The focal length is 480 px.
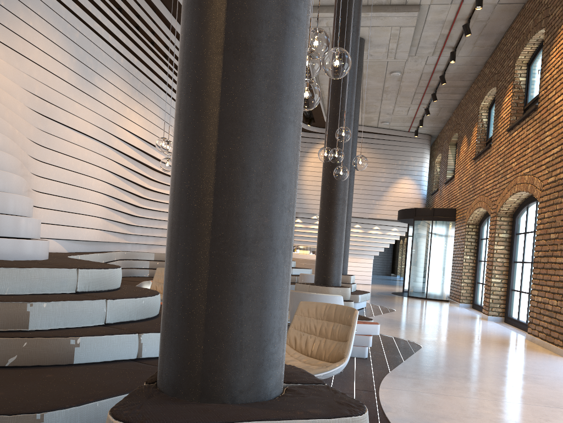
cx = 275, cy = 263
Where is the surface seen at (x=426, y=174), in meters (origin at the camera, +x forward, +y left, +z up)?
(19.15, -5.95, 3.52)

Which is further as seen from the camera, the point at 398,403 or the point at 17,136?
the point at 17,136

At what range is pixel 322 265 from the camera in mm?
6587

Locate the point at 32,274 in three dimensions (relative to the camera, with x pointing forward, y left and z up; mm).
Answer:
(3077, 1543, -63)

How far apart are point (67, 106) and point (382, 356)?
497 centimetres

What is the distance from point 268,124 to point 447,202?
1580 centimetres

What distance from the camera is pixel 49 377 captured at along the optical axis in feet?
8.38

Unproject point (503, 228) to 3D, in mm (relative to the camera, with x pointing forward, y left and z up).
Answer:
(10049, -4716, 740)

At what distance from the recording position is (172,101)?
944cm

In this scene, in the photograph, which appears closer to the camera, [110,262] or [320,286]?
[320,286]

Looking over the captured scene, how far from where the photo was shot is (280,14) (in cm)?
128

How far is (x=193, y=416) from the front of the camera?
1.17 m

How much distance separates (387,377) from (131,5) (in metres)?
6.93

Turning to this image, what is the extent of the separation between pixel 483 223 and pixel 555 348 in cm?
638

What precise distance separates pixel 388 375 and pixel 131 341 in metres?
2.68

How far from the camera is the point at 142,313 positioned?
3.47 m

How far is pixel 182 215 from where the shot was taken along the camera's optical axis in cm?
131

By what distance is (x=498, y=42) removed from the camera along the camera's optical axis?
10865mm

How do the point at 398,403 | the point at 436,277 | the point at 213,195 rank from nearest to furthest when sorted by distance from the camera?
the point at 213,195 → the point at 398,403 → the point at 436,277

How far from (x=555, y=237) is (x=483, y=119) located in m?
6.48

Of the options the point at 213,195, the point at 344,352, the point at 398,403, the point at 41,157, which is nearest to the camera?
the point at 213,195

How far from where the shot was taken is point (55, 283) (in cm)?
320
